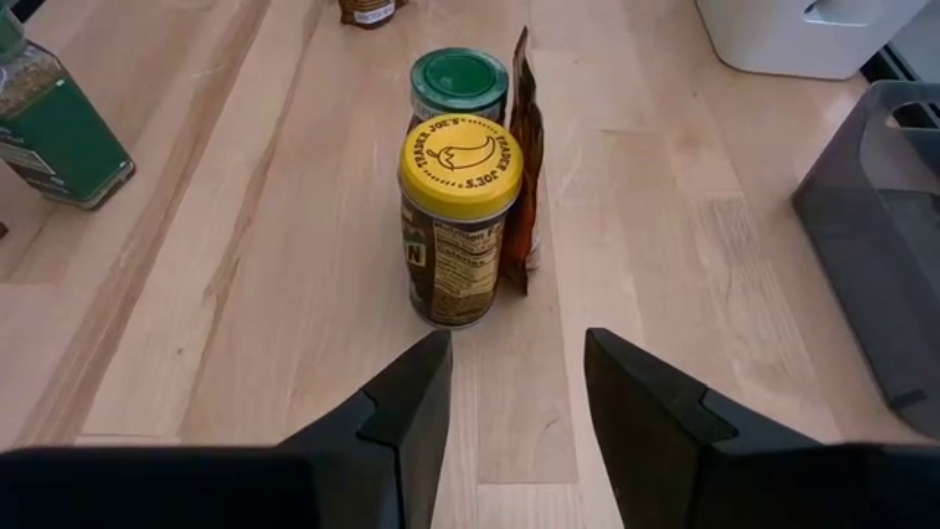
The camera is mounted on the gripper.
Q1. So if I just push forward from here, do I pass within 3.1 centimetres of the green-lidded jar at [458, 80]? (yes/no)
A1. no

Q2. How far forward until the jaws are level with the yellow-lidded jar at [458, 221]? Answer in centimeters. A rough figure will do. Spell it out.
A2. eight centimetres

Q3. What's the distance from the claw tips to the orange-brown packet at [528, 203]? Answer in centimeters. A rough figure will do. Spell it out.
A3. eleven centimetres

Q4. which way to nudge the arm for the yellow-lidded jar at [458, 221], left or right
A4. left

Q5. What's the remaining forward stroke to the green-lidded jar at [458, 80]? Answer in centimeters. A rough figure will do. Spell it out.
A5. thirteen centimetres

